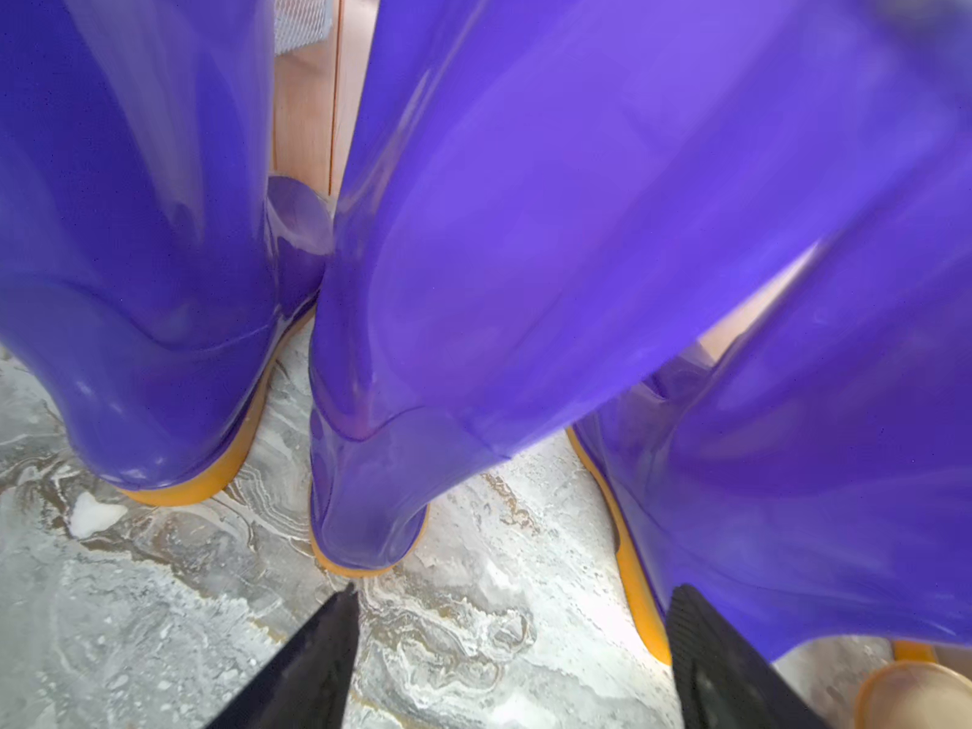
* **the purple rubber boot @ (x=125, y=252) distance (gripper tips) (metres):** 0.143
